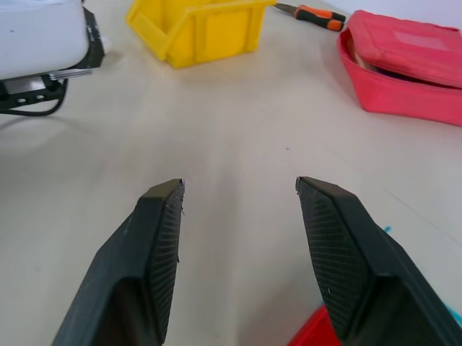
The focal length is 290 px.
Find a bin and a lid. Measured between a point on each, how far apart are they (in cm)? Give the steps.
Bin: pixel (188, 32), depth ≈ 35.8 cm
Lid: pixel (422, 50), depth ≈ 36.5 cm
Difference across the image ≈ 29.7 cm
Depth difference = 36.5 − 35.8 = 0.7 cm
Straight-line distance = √(difference across the image² + depth difference²) = √(29.7² + 0.7²) = 29.7 cm
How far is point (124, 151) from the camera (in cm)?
27.8
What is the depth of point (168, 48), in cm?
35.1
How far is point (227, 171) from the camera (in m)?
0.275
